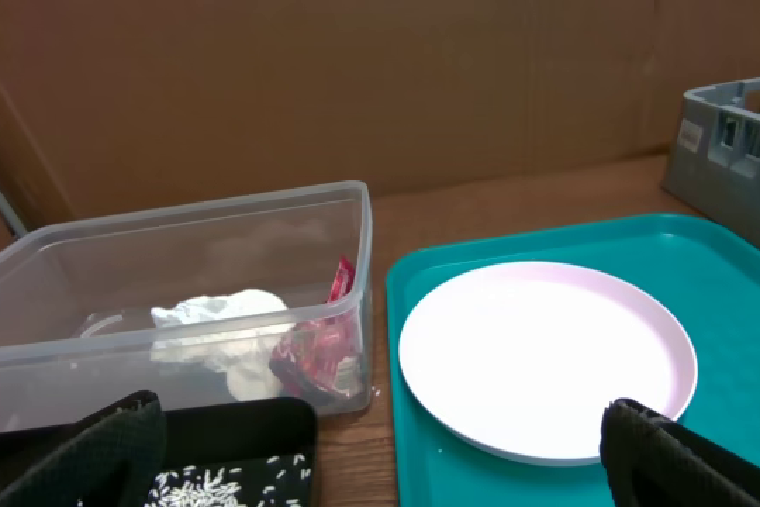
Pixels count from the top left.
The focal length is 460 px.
the teal tray at (755,316) left or right of hand: right
approach-axis distance from the fingertips to the white plate at (539,338): 20.1 cm
